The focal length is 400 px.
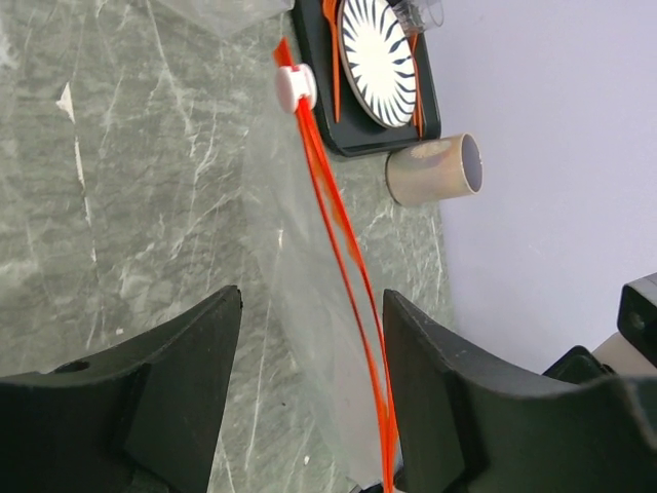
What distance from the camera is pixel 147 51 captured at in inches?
12.59

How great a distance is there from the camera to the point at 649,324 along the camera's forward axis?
0.668ft

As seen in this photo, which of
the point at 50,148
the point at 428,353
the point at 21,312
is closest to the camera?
the point at 428,353

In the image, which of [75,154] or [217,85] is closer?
[75,154]

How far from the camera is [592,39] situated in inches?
23.82

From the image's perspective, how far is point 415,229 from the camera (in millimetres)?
654

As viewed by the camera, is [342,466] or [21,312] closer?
[21,312]

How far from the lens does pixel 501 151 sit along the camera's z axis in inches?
27.81

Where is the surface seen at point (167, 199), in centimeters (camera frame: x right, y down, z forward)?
(-12.8, -4.0, 32.3)

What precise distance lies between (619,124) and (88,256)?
0.713 m

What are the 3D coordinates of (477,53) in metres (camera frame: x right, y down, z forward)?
(0.268, -0.347, 0.709)

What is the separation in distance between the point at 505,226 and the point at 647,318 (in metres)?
0.544

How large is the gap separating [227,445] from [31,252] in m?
0.218

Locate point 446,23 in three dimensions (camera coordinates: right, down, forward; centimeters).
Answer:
(22.0, -41.9, 73.8)

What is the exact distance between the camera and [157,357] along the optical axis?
0.268 ft

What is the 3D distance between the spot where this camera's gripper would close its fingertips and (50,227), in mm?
207

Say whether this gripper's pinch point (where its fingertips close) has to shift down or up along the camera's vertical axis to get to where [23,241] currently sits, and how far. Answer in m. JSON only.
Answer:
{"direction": "up", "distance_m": 0.022}

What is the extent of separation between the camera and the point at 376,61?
58.7 cm

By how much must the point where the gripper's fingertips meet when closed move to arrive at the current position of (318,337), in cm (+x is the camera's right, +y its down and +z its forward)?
(-0.3, 8.1, 30.0)

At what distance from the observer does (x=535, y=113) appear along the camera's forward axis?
66.6 cm

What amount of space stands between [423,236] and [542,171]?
22.9 centimetres

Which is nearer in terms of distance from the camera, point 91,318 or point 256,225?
point 91,318

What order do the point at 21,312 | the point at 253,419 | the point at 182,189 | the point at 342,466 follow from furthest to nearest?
the point at 342,466, the point at 253,419, the point at 182,189, the point at 21,312

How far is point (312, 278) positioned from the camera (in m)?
0.450

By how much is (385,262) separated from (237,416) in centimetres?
30.0

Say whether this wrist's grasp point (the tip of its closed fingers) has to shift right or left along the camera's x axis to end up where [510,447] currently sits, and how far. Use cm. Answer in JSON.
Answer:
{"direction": "right", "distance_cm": 3.0}

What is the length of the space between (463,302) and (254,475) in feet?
1.736
